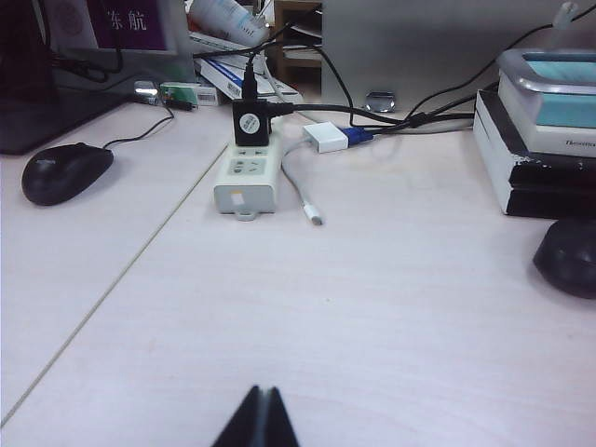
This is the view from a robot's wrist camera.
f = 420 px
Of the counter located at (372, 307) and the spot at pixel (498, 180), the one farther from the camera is the spot at pixel (498, 180).
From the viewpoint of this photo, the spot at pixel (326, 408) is 0.154 meters away.
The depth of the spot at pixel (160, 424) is 0.149 meters.
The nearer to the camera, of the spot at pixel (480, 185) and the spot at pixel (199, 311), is the spot at pixel (199, 311).
